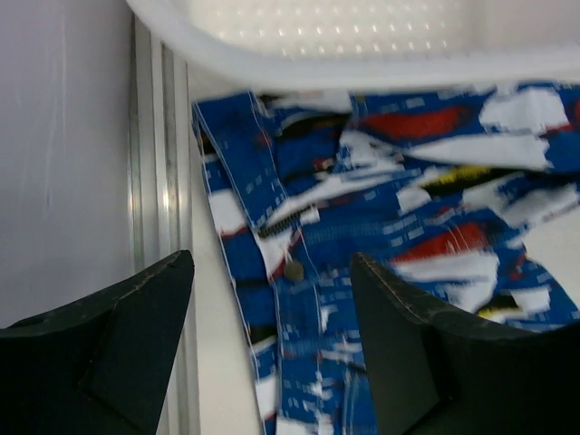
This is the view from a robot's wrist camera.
Along the camera's viewing axis, pixel (493, 323) is 7.5 centimeters out.
Along the camera's viewing axis, pixel (278, 165) is 28.8 centimeters out.
Along the camera's viewing axis, pixel (502, 106) is 28.4 centimeters out.
Along the camera's viewing axis, pixel (120, 336) is 8.6 centimeters out.
